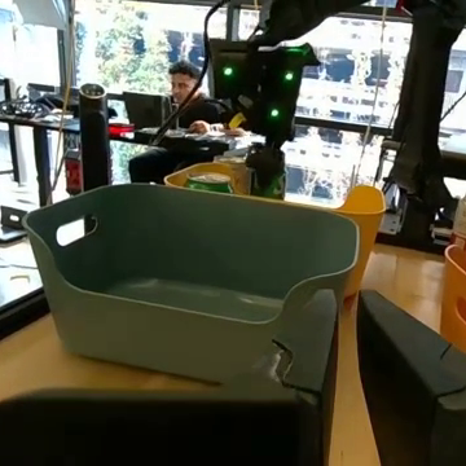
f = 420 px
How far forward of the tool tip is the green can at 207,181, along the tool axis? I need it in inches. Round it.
16 in
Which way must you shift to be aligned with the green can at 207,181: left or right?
left
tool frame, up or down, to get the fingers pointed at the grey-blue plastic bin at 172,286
down
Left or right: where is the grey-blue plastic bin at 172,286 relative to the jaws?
left
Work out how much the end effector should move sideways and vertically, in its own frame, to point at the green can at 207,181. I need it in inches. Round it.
5 in left, then 2 in down
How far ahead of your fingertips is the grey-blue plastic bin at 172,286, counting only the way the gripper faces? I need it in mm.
347 mm
